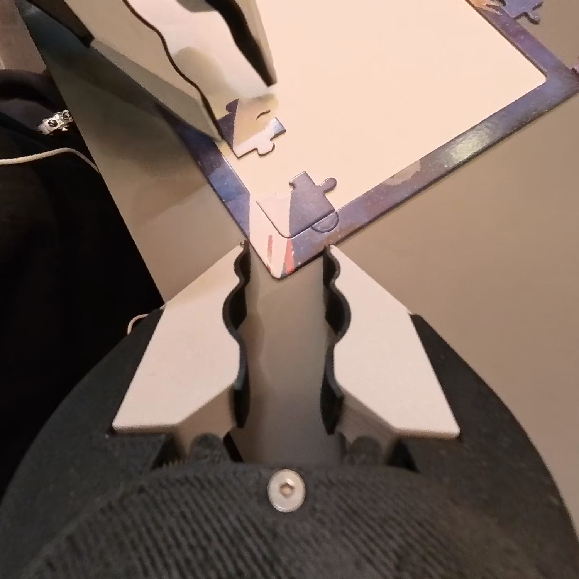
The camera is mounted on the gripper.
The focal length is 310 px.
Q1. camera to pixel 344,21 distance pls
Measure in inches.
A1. 7.4 inches.

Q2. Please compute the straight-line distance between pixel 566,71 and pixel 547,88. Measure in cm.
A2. 1.8 centimetres.

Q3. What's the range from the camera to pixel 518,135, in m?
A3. 0.171 metres.

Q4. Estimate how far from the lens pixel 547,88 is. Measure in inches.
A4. 7.0 inches.

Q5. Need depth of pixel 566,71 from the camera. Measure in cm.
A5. 18.0 centimetres.

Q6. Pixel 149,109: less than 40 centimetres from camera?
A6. Yep.

